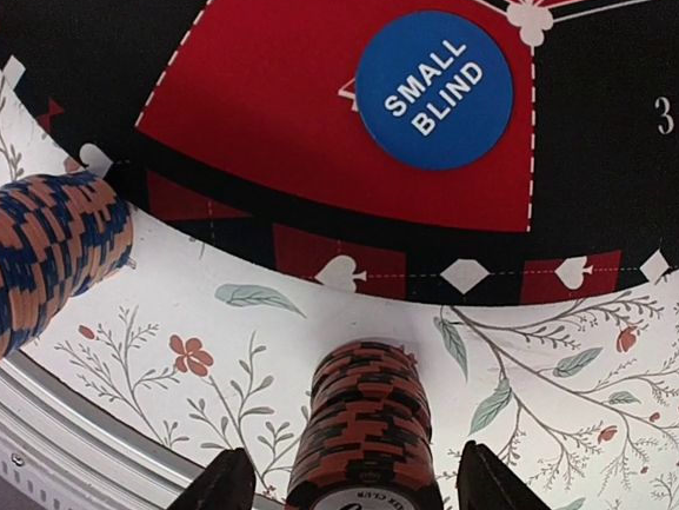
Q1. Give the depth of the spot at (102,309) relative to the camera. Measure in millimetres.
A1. 140 mm.

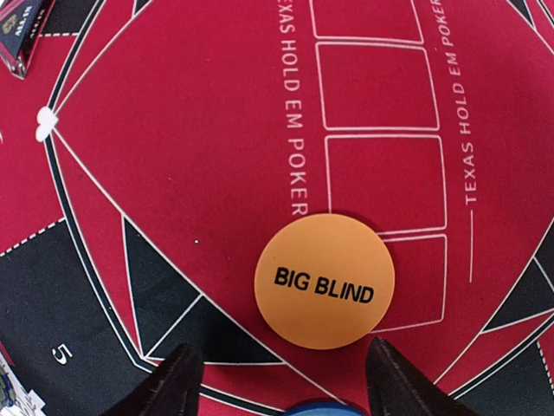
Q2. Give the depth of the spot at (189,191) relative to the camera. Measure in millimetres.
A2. 101 mm.

